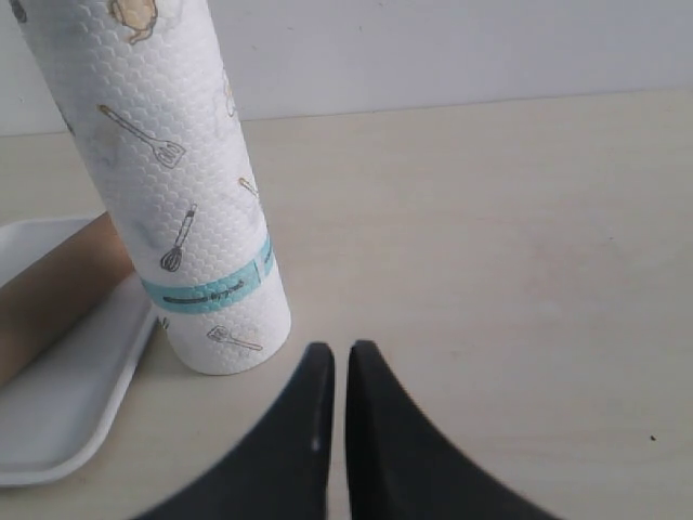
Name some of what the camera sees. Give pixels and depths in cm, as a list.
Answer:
- roll [173, 179]: 25.8 cm
- tray [65, 400]: 34.0 cm

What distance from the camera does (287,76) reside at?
64.8 centimetres

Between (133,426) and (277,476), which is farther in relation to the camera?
(133,426)

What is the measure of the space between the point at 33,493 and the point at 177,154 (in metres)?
0.20

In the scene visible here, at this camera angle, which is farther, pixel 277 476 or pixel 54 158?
pixel 54 158

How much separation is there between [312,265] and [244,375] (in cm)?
11.3

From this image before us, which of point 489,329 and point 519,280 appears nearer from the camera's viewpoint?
point 489,329

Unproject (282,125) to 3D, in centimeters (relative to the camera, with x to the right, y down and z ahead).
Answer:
(-7.8, -14.0, 66.5)

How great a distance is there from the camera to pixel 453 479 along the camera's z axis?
68 millimetres

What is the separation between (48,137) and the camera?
27.43 inches

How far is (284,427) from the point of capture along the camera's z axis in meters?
0.08

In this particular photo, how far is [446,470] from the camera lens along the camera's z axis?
70 mm

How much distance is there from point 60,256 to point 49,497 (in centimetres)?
17.1

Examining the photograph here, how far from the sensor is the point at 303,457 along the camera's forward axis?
72 millimetres

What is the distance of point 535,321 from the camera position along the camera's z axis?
357 mm

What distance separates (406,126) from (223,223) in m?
0.39

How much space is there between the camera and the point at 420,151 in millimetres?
572

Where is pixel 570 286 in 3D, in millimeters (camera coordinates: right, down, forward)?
(159, 35, 380)
